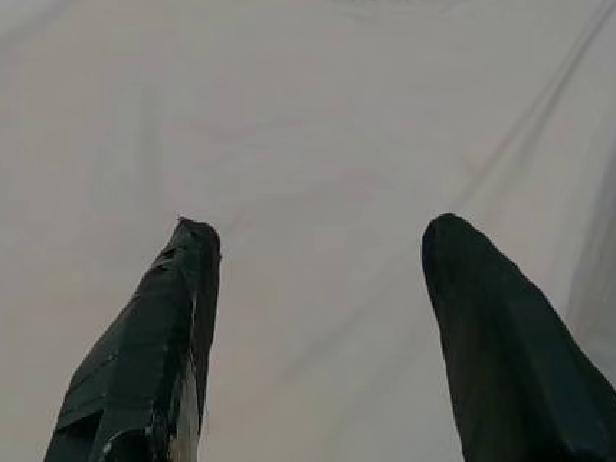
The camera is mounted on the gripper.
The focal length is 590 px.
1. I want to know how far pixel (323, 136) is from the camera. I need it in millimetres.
625 millimetres.
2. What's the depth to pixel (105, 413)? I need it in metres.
0.06 metres.
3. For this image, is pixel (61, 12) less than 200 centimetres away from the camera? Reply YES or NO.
YES.
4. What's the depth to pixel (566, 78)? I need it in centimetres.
66 centimetres.
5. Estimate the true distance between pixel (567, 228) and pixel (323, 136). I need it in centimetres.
25 centimetres.
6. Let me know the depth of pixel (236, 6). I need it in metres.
0.84 metres.
